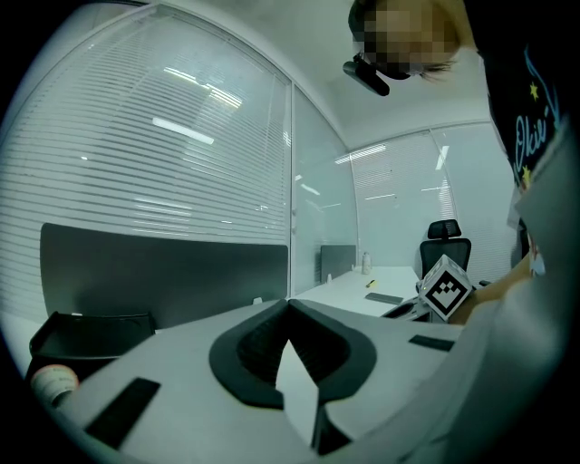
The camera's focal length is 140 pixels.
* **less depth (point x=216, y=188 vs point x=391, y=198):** point x=216, y=188
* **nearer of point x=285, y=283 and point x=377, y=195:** point x=285, y=283
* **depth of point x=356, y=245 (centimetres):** 149.9
